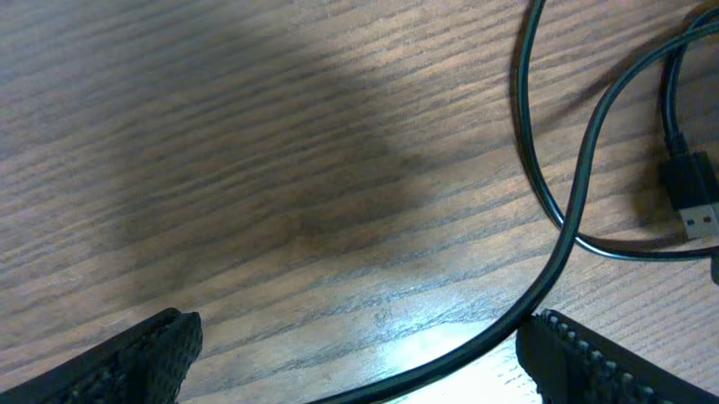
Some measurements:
Query: Would you say the plug at pixel <688, 173> is less than 8 inches from the gripper's fingertips?
Result: yep
